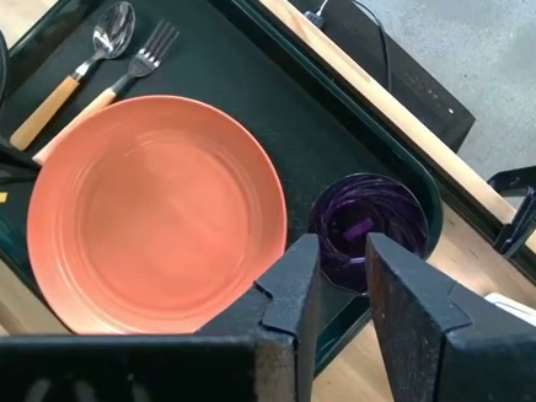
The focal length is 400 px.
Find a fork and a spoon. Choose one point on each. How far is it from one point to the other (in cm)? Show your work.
Fork: pixel (146, 59), depth ≈ 42.0 cm
Spoon: pixel (113, 28), depth ≈ 41.4 cm
Difference across the image ≈ 4.5 cm
Depth difference = 42.0 - 41.4 = 0.6 cm
Total distance = √(difference across the image² + depth difference²) = √(4.5² + 0.6²) = 4.5 cm
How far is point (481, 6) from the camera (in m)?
1.308
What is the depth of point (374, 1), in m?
1.320
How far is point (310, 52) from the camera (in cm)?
40.6
